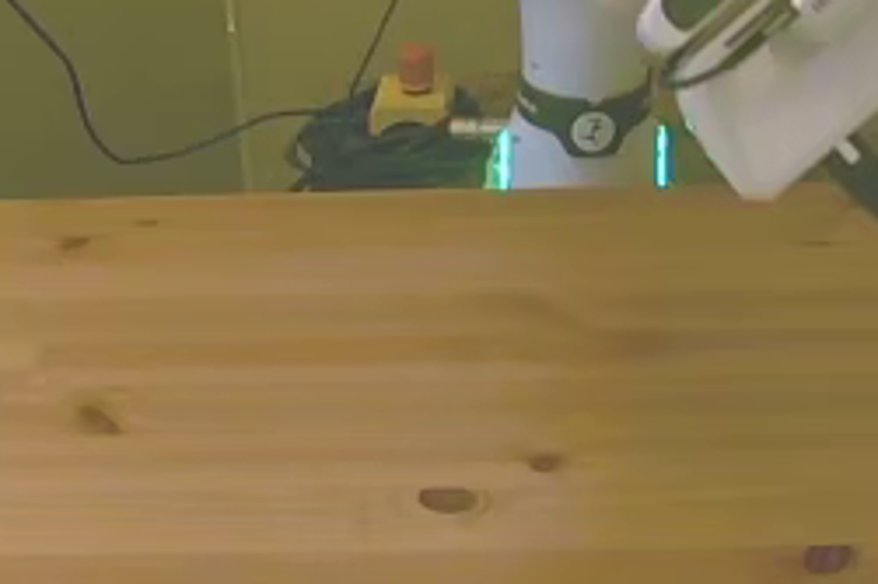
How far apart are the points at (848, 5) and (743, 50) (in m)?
0.048
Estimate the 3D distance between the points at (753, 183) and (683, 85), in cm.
5.5
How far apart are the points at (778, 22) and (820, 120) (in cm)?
4.7
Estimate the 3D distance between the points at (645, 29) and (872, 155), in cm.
11.8
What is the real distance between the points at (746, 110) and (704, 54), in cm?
3.3
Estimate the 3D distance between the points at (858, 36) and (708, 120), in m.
0.073
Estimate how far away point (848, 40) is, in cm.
60.6
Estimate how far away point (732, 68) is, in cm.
61.8
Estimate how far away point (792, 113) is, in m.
0.615
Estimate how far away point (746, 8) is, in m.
0.600
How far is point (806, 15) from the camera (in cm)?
60.9
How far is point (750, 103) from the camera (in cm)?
61.7
